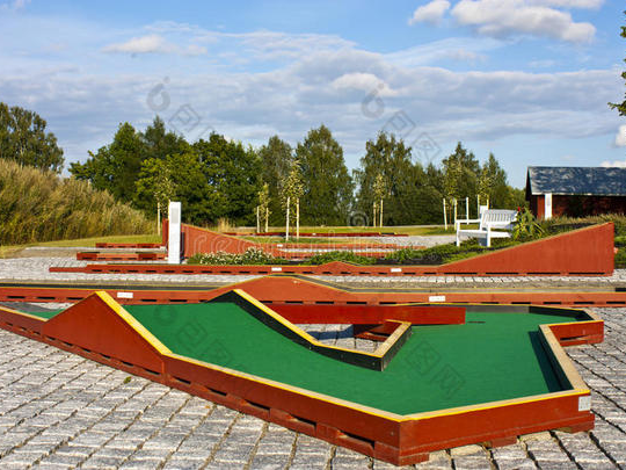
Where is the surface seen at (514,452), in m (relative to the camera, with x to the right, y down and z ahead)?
(1.17, 1.26, 3.46)

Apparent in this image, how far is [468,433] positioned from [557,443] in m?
0.61

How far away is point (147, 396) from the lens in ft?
15.0

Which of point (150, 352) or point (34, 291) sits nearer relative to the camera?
point (150, 352)

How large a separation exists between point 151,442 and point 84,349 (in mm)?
2615

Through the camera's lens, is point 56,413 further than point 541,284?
No

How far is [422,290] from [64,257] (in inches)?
495

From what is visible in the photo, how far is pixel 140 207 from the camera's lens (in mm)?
41023

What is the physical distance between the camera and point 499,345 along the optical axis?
537cm

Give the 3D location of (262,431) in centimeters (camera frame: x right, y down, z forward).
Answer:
(-33, 127, 383)

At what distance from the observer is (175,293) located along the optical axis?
7.99m

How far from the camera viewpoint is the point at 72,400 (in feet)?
14.5

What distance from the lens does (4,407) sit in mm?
4242

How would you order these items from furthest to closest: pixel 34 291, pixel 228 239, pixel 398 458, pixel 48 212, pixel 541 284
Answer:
pixel 48 212
pixel 228 239
pixel 541 284
pixel 34 291
pixel 398 458

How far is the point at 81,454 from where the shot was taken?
3383mm

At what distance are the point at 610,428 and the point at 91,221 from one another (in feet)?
85.5

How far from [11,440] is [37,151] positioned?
6066 cm

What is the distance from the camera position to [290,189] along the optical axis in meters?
27.2

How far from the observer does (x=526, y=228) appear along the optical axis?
16510 mm

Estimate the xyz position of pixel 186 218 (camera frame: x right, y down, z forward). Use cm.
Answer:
(-831, -106, 3869)

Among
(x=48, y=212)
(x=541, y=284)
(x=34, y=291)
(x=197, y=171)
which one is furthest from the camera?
(x=197, y=171)

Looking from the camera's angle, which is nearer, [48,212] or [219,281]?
[219,281]

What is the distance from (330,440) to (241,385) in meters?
0.84
